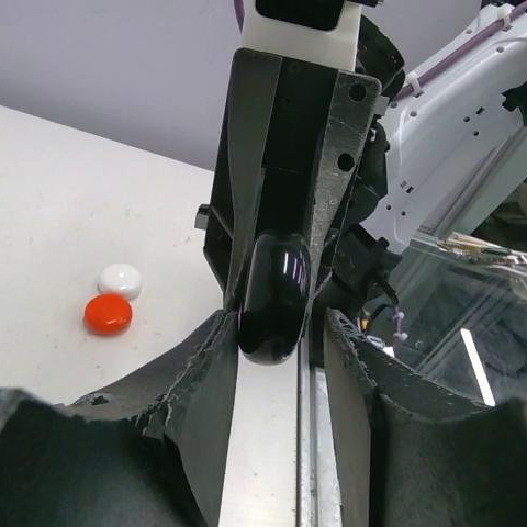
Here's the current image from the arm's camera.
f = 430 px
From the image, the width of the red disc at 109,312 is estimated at 48mm.
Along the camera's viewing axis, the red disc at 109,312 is 462mm out.
